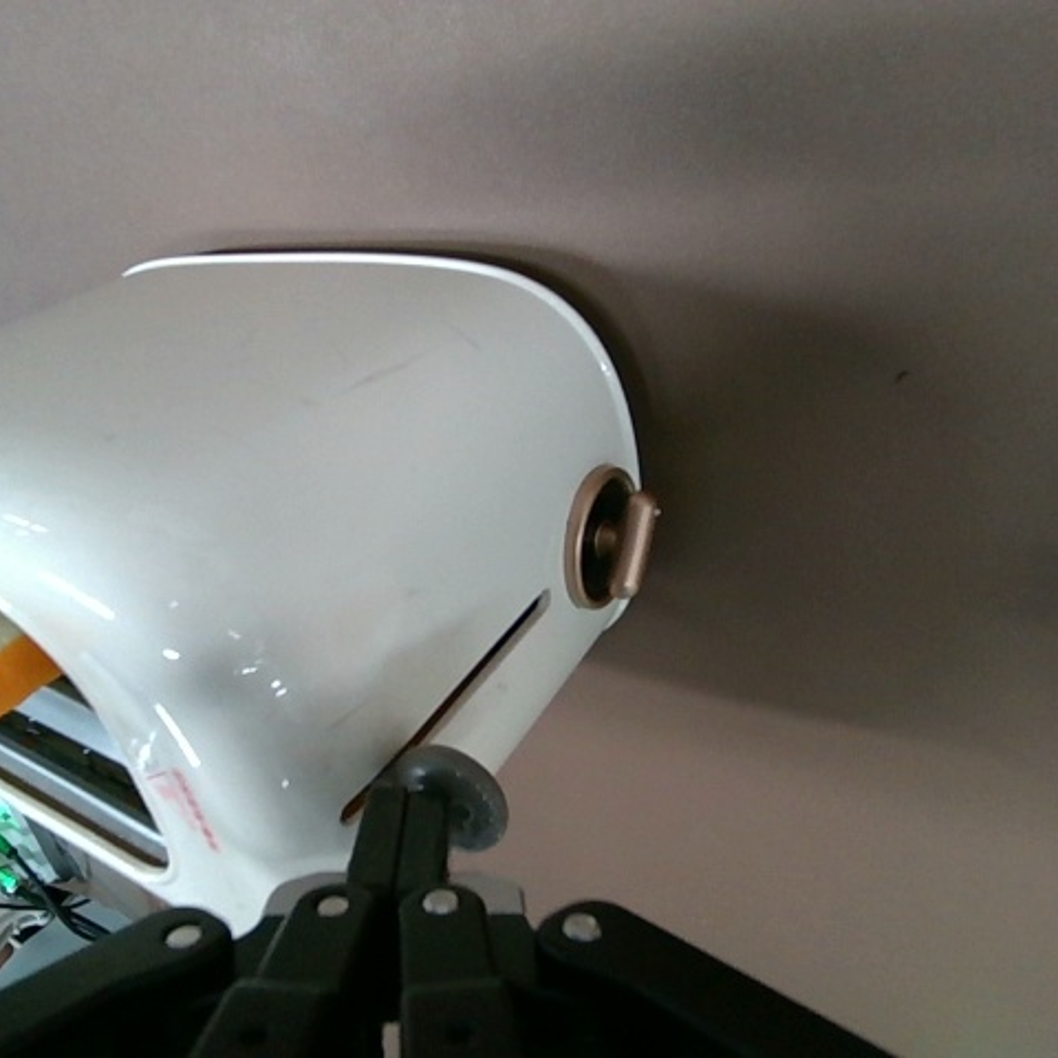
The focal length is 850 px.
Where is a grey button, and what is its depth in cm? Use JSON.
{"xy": [457, 796], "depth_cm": 15.6}
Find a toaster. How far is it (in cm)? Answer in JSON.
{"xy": [243, 554], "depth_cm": 15.5}
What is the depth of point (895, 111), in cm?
18.3
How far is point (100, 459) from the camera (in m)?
0.168
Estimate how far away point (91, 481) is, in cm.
16.4
